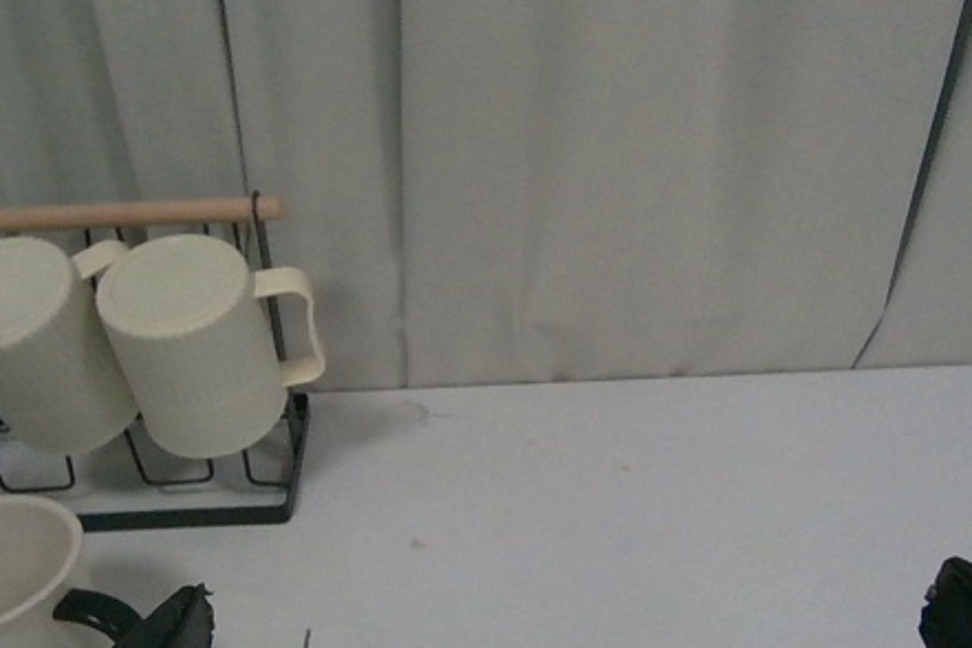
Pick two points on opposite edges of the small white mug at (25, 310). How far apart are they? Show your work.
Physical span ≈ 11.4 cm
Edge pixels: (21, 236), (33, 447)
Apparent span = √((33 - 21)² + (447 - 236)²) = 211 px
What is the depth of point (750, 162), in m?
0.547
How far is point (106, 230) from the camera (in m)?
0.502
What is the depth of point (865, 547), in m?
0.496
